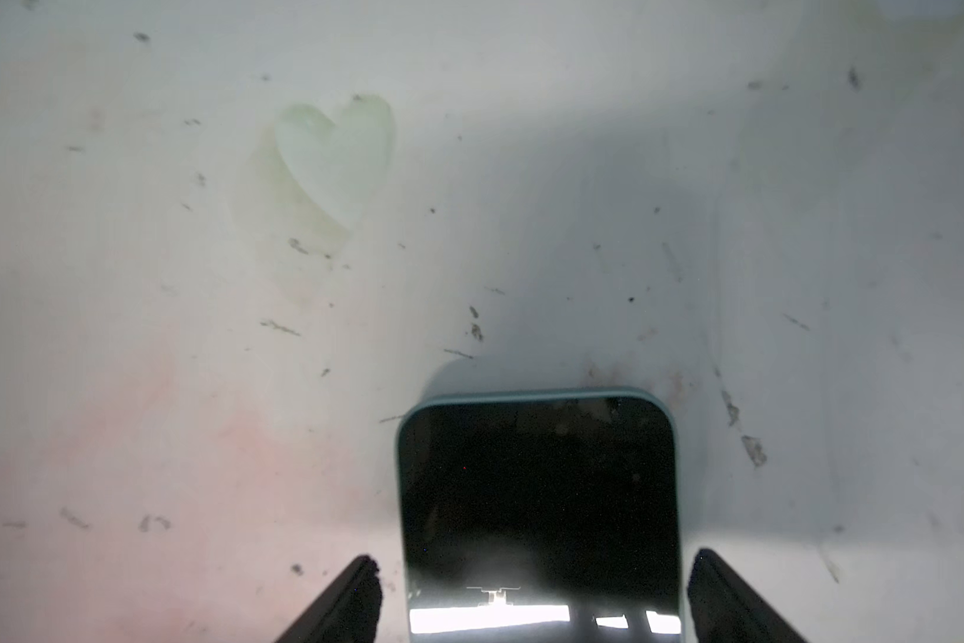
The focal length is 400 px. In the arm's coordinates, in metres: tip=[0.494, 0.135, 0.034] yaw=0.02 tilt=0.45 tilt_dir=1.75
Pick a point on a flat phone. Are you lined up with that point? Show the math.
Flat phone: pixel (538, 477)
Spot straight below the gripper: (526, 554)
Offset right in the picture ≈ 0.003 m
Offset up in the picture ≈ 0.020 m
Picture right, in the arm's axes = (cos(yaw), sin(yaw)) = (cos(0.02), sin(0.02)) = (1.000, 0.020)
Picture up, in the arm's axes = (-sin(yaw), cos(yaw)) = (-0.020, 1.000)
Move = offset right × picture right + offset up × picture up = 0.003 × (1.000, 0.020) + 0.020 × (-0.020, 1.000) = (0.003, 0.020) m
Target = tip + move = (0.494, 0.135) + (0.003, 0.020) = (0.497, 0.155) m
Distance to move = √(0.003² + 0.020²) = 0.02022 m
Lined up (within 0.02 m)? 0.02022 ≥ 0.02, so no
